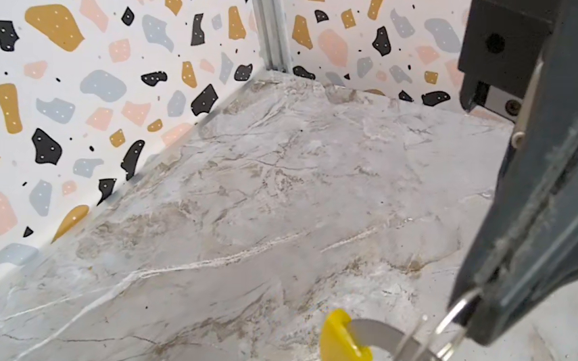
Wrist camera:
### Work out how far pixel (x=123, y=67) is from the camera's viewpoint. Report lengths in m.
Its depth is about 0.617 metres.

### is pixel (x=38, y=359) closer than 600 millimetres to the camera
yes

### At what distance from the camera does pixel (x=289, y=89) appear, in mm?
Estimated at 742 millimetres.

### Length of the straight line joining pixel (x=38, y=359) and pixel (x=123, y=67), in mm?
Just about 344 millimetres.

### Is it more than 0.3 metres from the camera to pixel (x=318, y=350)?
yes

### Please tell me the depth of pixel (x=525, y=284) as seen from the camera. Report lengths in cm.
Looks like 7.5 centimetres.

